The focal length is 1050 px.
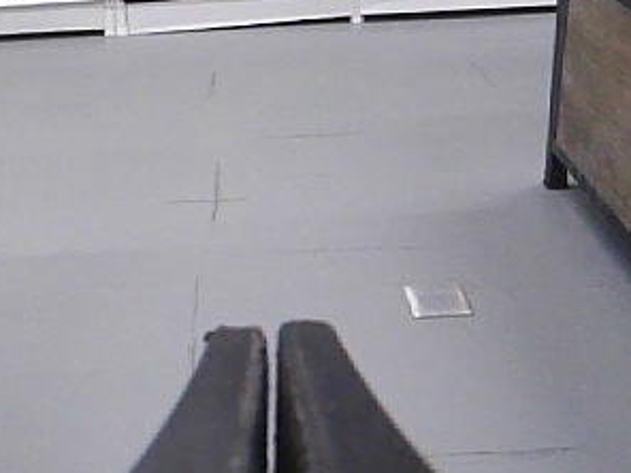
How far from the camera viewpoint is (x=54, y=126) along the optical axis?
302.1 centimetres

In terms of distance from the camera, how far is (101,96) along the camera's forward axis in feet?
10.720

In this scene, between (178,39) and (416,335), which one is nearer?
(416,335)

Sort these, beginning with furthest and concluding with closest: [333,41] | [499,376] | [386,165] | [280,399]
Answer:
[333,41], [386,165], [499,376], [280,399]

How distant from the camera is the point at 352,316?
2.036m

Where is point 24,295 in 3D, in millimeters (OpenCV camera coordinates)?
(-591, 119, 2138)

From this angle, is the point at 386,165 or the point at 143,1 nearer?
the point at 386,165

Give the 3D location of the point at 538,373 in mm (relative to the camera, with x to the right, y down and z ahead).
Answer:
(375, 230, 1849)

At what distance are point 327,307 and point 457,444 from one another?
0.462 meters

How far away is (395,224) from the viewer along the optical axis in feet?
7.842

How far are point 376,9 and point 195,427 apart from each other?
12.978ft

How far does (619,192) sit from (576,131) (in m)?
0.276

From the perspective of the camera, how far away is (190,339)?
6.466 feet

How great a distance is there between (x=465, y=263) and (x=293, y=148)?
2.501 feet

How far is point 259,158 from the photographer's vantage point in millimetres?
2762

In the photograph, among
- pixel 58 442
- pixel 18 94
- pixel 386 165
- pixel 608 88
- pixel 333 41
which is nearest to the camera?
pixel 58 442

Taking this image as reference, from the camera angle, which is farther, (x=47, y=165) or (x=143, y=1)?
(x=143, y=1)

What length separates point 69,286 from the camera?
85.10 inches

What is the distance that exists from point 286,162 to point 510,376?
3.474 ft

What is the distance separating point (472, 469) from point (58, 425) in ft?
2.170

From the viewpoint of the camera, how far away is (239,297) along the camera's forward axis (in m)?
2.113

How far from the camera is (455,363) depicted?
6.172 feet

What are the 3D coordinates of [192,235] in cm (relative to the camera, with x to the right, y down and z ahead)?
(-27.6, -0.2, 236.1)
